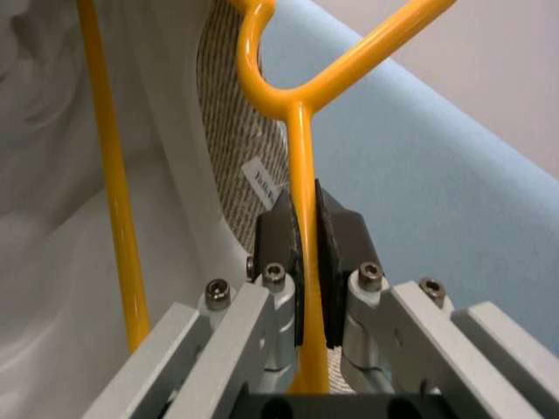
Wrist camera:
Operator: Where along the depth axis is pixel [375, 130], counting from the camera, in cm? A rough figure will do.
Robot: It's 48 centimeters away.
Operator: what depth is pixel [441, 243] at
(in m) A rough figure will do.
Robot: That's 0.43 meters.
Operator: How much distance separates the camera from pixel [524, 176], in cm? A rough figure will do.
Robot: I'd say 40 centimeters.
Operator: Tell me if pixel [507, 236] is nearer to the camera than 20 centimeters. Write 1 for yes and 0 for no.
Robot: 0
